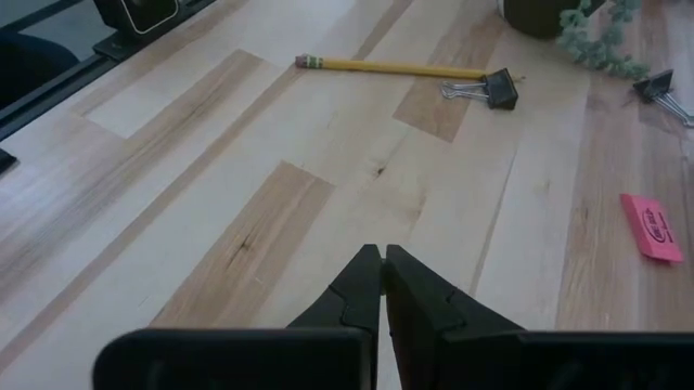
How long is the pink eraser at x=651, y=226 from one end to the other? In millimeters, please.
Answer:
46
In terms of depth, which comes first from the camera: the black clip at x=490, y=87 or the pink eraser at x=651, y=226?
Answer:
pink eraser
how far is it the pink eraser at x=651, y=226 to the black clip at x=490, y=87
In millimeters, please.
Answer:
143
